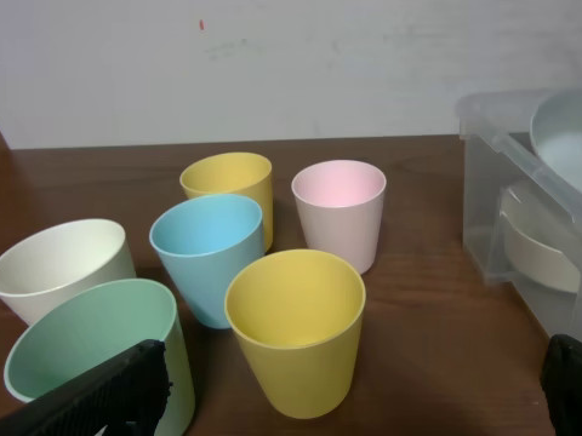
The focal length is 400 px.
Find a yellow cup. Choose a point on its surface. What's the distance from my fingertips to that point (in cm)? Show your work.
Where the fingertips would meet: at (342, 358), depth: about 9.5 cm
Yellow cup: at (297, 292), depth: about 25.2 cm
Forward = object depth - fingertip depth = 25.2 - 9.5 = 15.7 cm
Right of the fingertips: about -3.1 cm
Down from the fingertips: about 1.3 cm
Straight-line distance = sqrt(forward^2 + right^2 + down^2) = sqrt(15.7^2 + (-3.1)^2 + 1.3^2) = 16.1 cm
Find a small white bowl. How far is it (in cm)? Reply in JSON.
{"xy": [540, 260], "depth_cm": 26.3}
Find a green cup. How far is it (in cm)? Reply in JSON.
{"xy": [121, 314], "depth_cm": 23.3}
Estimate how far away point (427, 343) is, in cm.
28.6
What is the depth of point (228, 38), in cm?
51.3
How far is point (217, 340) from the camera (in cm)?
29.2
